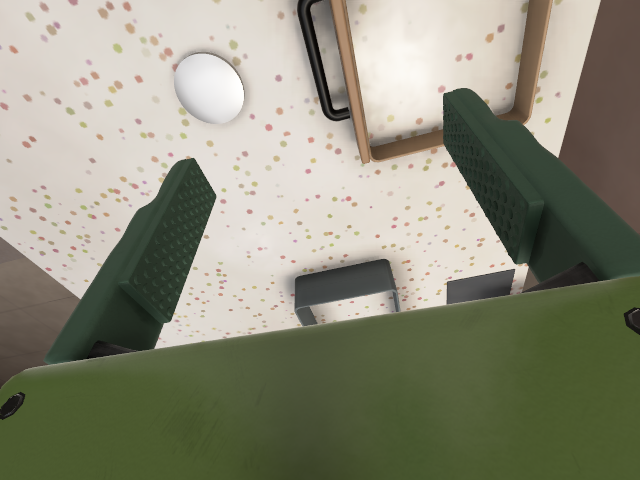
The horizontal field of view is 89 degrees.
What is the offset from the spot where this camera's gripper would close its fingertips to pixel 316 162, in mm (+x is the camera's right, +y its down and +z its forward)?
(-3, -45, 211)

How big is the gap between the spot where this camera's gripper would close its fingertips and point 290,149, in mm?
209

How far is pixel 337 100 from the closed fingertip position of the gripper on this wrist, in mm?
192

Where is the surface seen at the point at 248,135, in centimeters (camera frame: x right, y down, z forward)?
(-7.2, -10.5, 32.8)

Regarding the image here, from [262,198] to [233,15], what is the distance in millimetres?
178

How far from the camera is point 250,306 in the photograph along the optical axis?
52.2 cm

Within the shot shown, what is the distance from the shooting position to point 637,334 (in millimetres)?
39

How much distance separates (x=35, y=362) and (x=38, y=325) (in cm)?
55.8

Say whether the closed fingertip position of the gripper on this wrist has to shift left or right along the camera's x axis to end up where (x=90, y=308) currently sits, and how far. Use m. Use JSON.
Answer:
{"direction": "left", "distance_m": 0.059}

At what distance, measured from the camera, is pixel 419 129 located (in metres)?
0.33

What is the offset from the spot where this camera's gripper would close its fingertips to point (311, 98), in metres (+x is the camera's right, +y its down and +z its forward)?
(-0.007, -0.094, 0.165)

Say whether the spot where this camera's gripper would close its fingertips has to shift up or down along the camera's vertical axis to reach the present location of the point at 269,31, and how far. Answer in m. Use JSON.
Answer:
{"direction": "up", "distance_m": 0.132}

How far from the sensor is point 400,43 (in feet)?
0.91

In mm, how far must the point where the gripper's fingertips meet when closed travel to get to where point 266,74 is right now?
190

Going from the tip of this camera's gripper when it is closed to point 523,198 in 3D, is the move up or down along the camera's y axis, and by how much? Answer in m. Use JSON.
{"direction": "down", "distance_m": 0.029}

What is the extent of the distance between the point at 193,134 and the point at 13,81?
15.1 cm

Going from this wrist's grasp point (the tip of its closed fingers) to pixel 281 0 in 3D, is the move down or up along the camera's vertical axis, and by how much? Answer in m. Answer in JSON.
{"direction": "up", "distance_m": 0.148}

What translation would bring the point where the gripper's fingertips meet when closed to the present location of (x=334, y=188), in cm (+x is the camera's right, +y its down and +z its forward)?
(1.8, -2.1, 23.5)

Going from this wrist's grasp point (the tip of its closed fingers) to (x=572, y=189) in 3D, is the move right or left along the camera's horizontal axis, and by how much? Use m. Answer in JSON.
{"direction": "right", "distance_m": 0.058}

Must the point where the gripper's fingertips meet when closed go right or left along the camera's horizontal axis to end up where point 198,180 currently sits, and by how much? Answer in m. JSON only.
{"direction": "left", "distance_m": 0.051}
